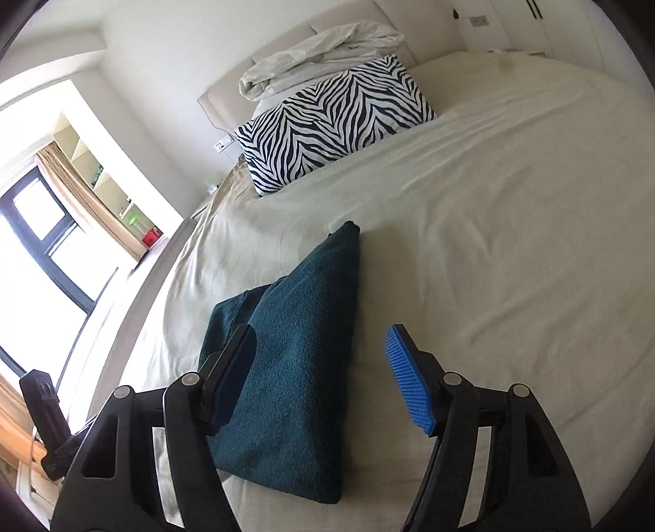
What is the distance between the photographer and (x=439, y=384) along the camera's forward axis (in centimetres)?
7.2

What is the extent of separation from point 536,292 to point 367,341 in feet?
0.558

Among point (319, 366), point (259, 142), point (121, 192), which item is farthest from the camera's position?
point (121, 192)

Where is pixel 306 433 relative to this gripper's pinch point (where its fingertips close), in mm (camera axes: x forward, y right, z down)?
(33, -13, 92)

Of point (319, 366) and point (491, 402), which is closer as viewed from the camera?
point (491, 402)

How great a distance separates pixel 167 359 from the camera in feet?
1.324

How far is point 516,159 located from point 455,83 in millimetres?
608

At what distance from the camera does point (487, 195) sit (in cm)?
26.0

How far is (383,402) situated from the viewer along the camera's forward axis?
18.6 centimetres

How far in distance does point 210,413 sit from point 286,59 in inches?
36.65

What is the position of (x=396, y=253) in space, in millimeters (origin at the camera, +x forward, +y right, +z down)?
(294, 89, -14)

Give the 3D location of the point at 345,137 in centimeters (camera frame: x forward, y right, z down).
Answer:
(60.9, 6.3, -33.7)

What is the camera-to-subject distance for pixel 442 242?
263mm

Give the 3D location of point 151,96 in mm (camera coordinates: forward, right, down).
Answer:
(1371, -1400, -1383)

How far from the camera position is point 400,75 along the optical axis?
0.530 metres

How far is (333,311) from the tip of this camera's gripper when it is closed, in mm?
108

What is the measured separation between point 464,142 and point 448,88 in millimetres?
470

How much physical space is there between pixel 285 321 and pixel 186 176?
2165 mm

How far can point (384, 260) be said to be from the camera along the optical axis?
11.68 inches

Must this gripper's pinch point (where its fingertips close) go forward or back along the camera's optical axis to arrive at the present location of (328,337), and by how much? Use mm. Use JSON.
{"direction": "forward", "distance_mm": 88}

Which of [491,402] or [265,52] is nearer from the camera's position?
[491,402]

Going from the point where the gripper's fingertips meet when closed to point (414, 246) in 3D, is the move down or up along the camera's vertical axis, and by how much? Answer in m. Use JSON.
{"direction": "up", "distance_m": 0.058}

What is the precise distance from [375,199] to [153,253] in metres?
1.971

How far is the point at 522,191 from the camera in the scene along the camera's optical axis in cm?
22.9

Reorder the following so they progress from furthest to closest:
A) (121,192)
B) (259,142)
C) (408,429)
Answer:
(121,192) → (259,142) → (408,429)

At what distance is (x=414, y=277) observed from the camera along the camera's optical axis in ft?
0.842
